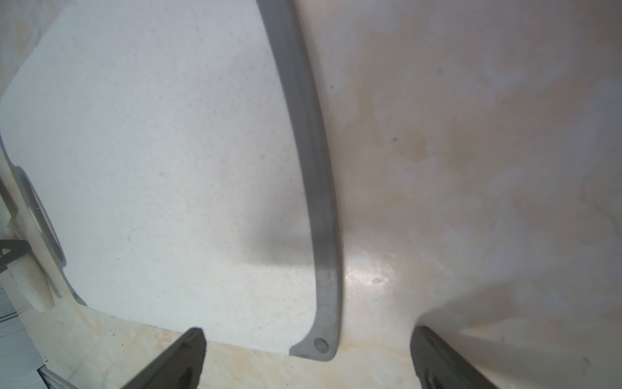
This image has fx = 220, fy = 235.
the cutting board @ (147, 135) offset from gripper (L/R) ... Left 93 mm.
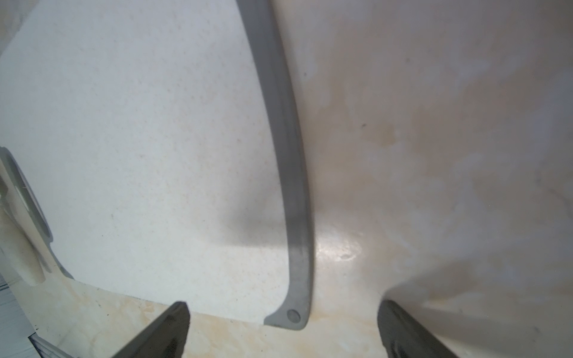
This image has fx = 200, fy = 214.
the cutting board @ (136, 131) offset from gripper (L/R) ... Left 89 mm.
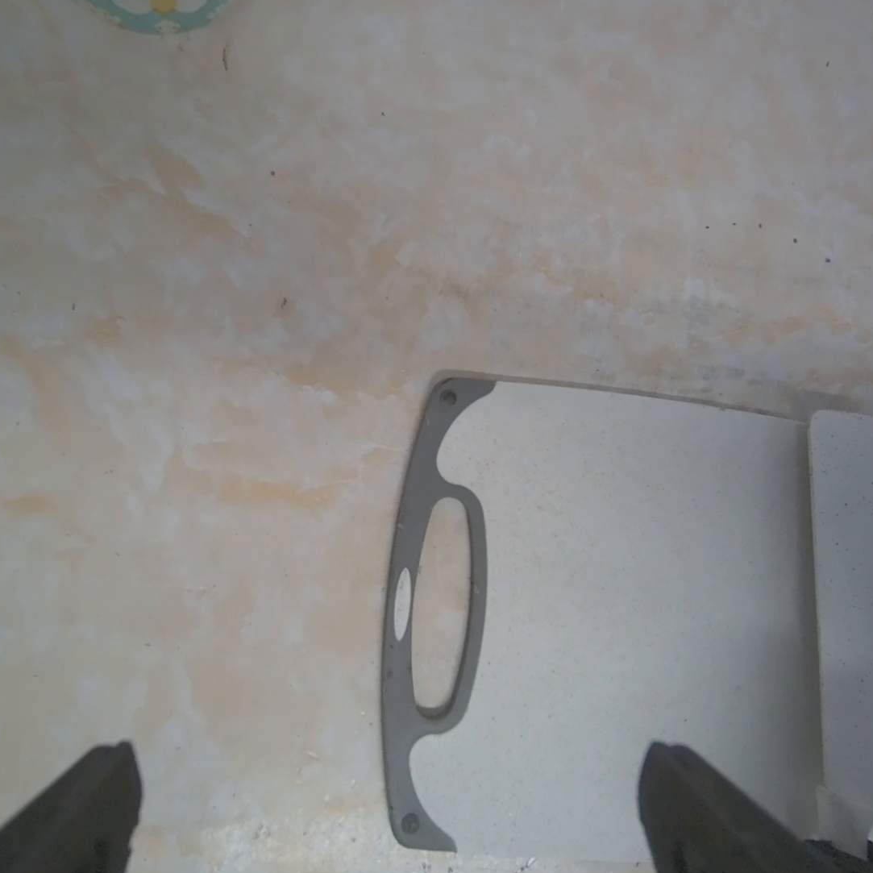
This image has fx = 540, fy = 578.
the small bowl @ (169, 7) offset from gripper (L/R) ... Left 71 mm.
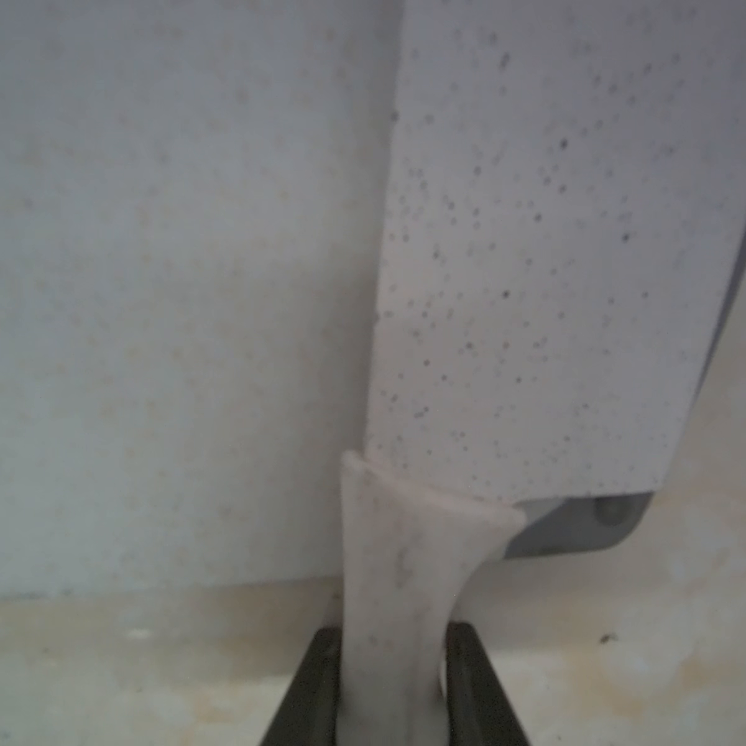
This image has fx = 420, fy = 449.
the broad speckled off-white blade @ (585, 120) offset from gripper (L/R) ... Right 28 mm.
